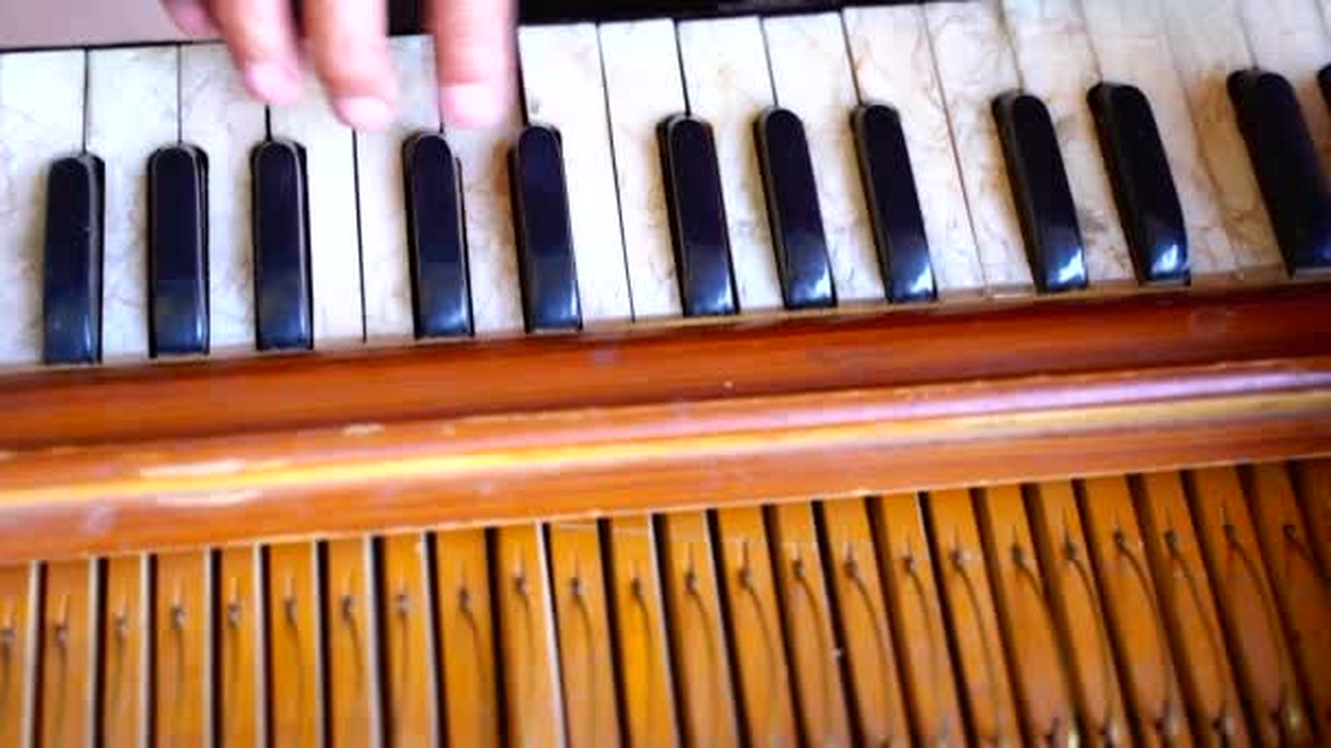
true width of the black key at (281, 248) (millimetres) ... 12
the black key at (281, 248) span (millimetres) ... 47
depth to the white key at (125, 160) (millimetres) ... 505
